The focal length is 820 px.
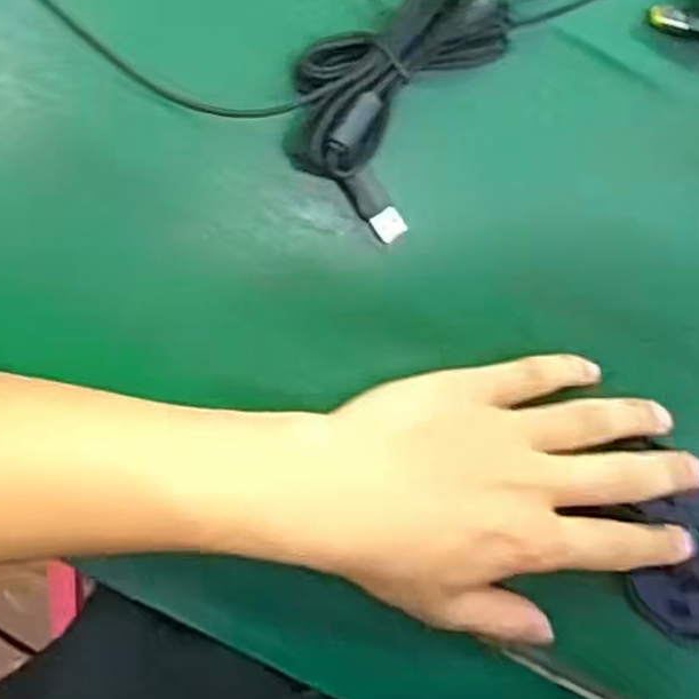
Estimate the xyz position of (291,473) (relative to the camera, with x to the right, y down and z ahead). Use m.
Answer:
(-0.027, 0.048, 0.359)

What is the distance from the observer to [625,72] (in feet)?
1.324

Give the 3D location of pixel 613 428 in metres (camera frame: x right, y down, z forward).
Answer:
(0.108, 0.028, 0.408)

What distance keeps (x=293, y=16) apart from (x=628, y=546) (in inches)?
11.59

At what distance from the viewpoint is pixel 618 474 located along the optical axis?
40.3 cm

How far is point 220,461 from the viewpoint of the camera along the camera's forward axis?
1.155ft

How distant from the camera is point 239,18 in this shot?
17.38 inches

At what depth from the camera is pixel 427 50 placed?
348 millimetres

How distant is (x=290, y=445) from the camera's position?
359 millimetres

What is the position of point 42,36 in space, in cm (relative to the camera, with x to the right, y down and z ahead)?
(-13.2, -13.4, 32.4)

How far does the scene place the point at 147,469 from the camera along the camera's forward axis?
0.346m

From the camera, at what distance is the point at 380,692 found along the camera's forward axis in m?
0.420

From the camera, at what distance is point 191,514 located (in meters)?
0.348
